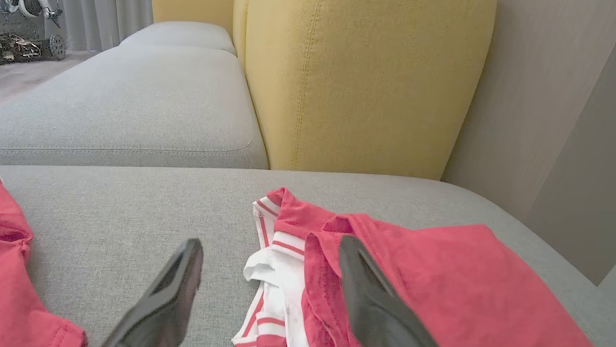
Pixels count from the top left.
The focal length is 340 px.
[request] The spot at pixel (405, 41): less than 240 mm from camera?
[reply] no
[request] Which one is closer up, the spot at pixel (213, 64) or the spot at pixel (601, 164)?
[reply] the spot at pixel (601, 164)
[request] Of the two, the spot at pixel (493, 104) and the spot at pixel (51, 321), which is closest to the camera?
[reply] the spot at pixel (51, 321)
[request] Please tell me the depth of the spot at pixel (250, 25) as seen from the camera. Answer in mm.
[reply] about 1265 mm
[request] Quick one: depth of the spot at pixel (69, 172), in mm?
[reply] about 383 mm
